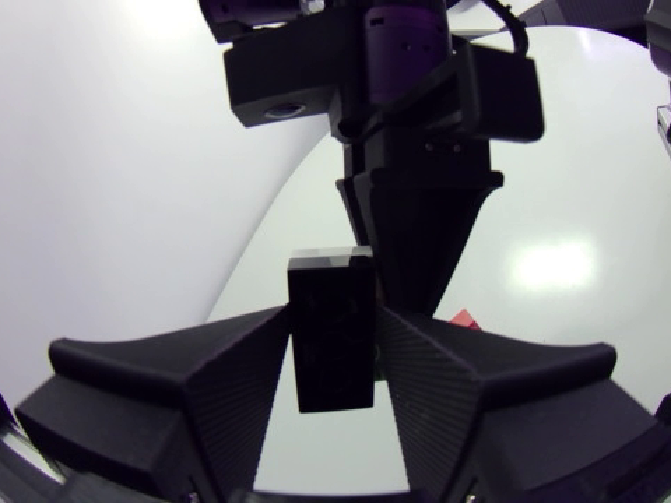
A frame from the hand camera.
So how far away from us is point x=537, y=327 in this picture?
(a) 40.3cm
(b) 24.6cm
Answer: (b) 24.6cm
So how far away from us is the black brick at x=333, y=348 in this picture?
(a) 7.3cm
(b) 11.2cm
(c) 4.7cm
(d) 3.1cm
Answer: (b) 11.2cm
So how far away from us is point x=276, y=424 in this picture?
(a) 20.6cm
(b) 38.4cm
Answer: (b) 38.4cm
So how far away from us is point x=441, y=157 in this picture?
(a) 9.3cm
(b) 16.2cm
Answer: (a) 9.3cm
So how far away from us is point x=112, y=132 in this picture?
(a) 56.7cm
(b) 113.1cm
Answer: (a) 56.7cm
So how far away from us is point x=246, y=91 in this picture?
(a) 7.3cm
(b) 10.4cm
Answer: (b) 10.4cm
